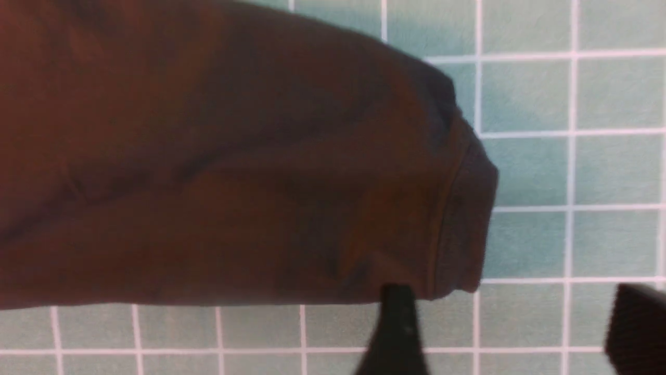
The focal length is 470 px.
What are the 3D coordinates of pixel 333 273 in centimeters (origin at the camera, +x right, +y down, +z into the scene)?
(-0.4, 3.7, 22.4)

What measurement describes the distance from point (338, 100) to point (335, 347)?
139 millimetres

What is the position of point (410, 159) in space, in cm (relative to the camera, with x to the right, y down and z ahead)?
(3.1, -1.7, 21.4)

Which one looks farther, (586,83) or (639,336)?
(586,83)

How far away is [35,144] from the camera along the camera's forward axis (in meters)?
0.210

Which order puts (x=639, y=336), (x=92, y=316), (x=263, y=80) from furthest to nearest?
(x=92, y=316), (x=263, y=80), (x=639, y=336)

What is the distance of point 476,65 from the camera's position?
0.241m

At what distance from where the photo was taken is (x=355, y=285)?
0.226 metres

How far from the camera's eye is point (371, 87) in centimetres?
21.2

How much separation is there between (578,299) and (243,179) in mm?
184

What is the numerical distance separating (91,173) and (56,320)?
120 mm

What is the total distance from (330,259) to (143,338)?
0.432 ft

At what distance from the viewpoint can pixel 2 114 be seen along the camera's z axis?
21.0cm

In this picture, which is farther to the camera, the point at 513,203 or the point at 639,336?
the point at 513,203

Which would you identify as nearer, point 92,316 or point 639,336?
point 639,336

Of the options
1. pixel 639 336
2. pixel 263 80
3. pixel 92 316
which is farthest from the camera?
pixel 92 316

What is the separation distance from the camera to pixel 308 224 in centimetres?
21.8

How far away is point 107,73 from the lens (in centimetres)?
20.7

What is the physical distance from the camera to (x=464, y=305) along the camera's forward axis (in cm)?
25.7

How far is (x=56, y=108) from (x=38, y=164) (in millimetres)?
26

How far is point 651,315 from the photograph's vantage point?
0.093 meters

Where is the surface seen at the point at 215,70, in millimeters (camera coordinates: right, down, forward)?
(-55, -55, 205)

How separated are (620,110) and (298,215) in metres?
0.170
